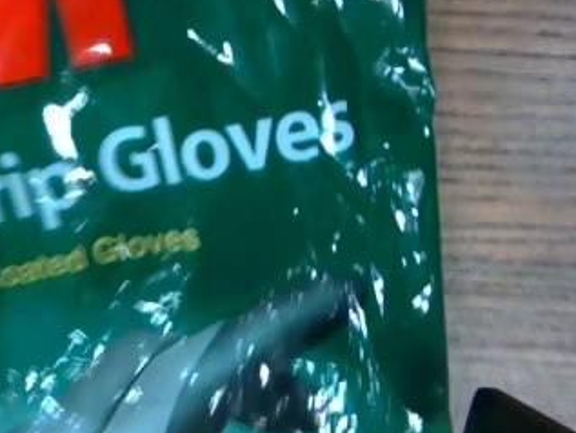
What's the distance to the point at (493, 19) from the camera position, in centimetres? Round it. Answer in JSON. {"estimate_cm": 10}
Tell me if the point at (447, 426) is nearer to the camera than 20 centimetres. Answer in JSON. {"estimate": true}
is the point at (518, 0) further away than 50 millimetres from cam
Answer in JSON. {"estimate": true}
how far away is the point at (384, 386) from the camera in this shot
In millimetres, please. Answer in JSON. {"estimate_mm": 109}
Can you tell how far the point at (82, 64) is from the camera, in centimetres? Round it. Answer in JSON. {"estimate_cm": 8}
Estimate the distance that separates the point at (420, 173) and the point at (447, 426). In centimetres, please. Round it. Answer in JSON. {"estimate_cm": 5}
